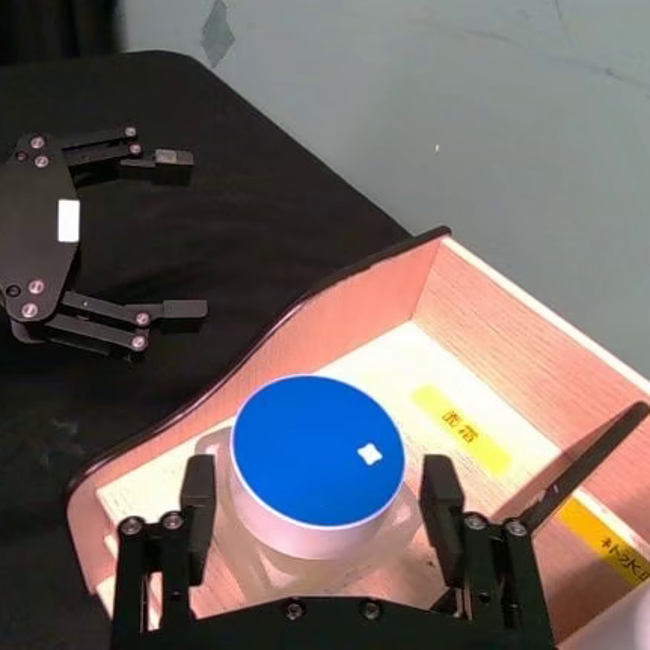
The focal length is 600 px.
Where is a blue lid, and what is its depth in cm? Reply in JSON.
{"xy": [314, 448], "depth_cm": 15.5}
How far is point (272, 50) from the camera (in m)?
0.61
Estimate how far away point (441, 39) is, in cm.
43.6
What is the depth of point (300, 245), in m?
0.48
